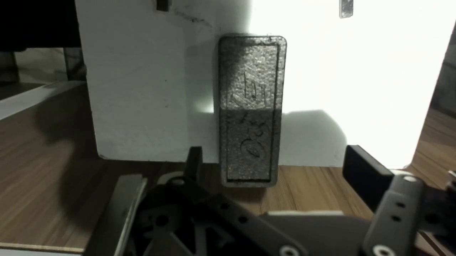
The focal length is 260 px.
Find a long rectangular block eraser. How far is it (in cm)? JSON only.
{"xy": [251, 110], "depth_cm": 20.7}
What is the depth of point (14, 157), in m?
0.51
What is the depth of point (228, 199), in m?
0.09
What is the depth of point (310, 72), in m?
0.22
